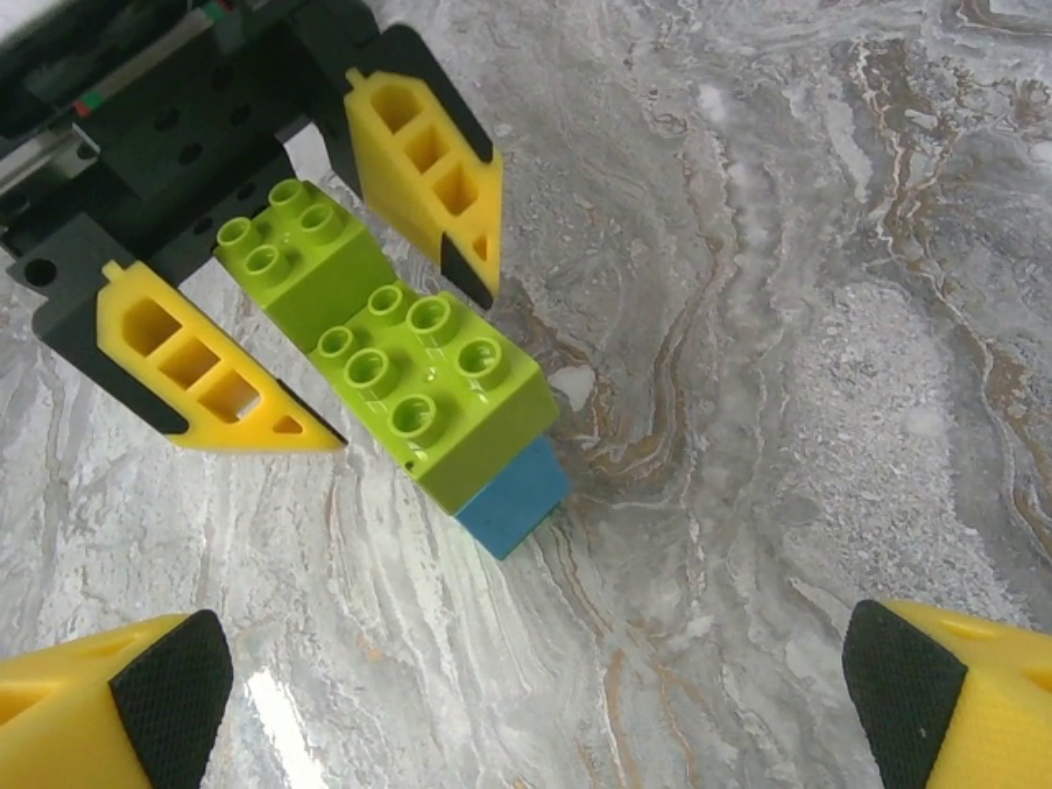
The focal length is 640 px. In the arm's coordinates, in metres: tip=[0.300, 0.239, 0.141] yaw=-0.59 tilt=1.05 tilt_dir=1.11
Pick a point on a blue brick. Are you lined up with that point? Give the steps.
Blue brick: at (513, 493)
Spot straight below the gripper: (626, 734)
Offset right in the picture ≈ -0.021 m
Offset up in the picture ≈ 0.057 m
Picture right, in the arm's axes = (cos(yaw), sin(yaw)) = (cos(-0.59), sin(-0.59)) = (0.831, -0.556)
Picture up, in the arm's axes = (-sin(yaw), cos(yaw)) = (0.556, 0.831)
Move = offset right * picture right + offset up * picture up = -0.021 * (0.831, -0.556) + 0.057 * (0.556, 0.831) = (0.014, 0.059) m
Target = tip + move = (0.300, 0.239) + (0.014, 0.059) = (0.314, 0.298) m
Distance to move = sqrt(0.014^2 + 0.059^2) = 0.061 m
Lined up (within 0.02 m)? 0.061 >= 0.02, so no
